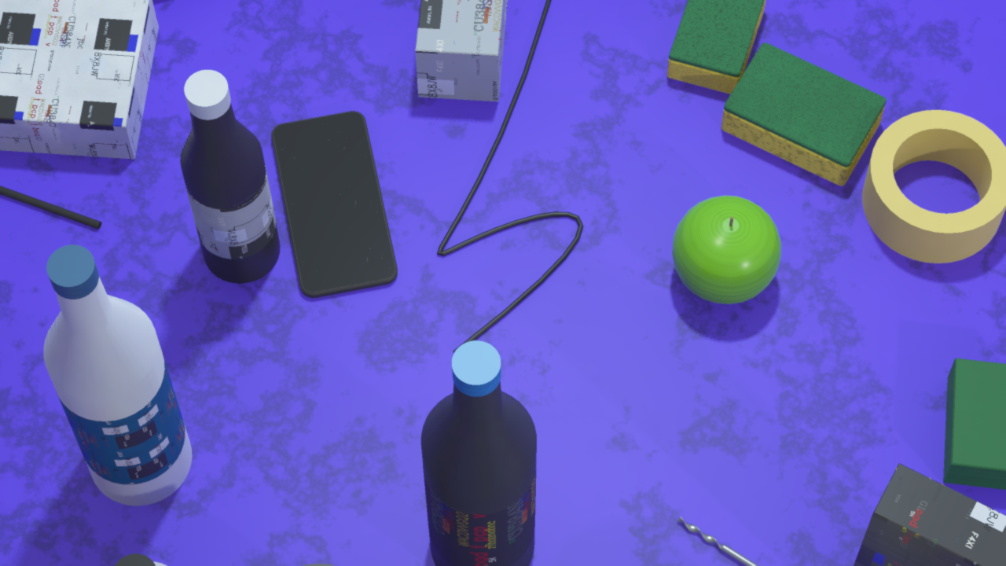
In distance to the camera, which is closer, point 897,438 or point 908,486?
point 908,486

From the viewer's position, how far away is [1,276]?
1.75 meters

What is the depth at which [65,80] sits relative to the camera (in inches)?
70.00

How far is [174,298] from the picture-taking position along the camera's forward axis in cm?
174.4

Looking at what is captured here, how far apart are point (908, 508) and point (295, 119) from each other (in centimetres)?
62.3

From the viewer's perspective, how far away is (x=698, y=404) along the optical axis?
5.578 feet

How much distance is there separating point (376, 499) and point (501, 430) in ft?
0.82

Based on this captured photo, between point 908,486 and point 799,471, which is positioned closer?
point 908,486

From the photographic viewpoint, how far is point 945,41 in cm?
185.2

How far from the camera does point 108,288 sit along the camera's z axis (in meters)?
1.75

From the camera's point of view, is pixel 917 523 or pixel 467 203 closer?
pixel 917 523

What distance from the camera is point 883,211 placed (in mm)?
1734

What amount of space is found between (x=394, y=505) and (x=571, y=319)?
202 millimetres

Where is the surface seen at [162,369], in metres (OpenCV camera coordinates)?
(-0.231, 0.059, 1.541)

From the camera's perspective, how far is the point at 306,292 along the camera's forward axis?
5.701ft

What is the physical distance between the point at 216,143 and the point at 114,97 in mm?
209

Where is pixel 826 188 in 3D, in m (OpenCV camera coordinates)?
(0.255, -0.075, 1.787)

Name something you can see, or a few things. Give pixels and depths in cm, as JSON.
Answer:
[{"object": "bottle", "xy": [479, 468], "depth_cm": 145.3}]
